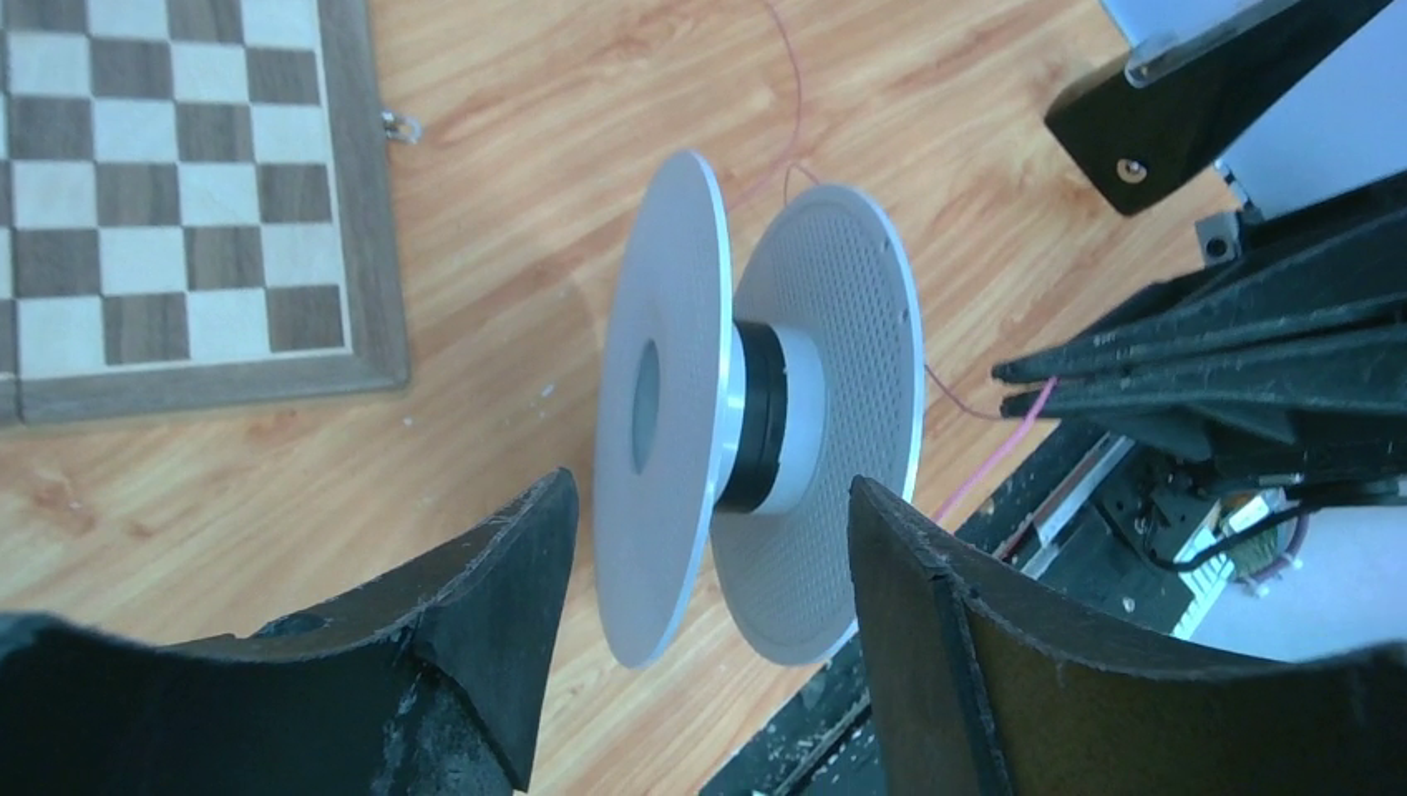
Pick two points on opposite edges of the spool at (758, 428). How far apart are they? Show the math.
True span: about 18.1 cm
Opposite edges: (745, 638), (772, 223)
Span in pixels = sqrt((772 - 745)^2 + (638 - 223)^2) = 416 px
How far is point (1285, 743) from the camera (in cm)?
4.1
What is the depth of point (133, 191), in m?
0.309
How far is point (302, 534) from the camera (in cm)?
32.5
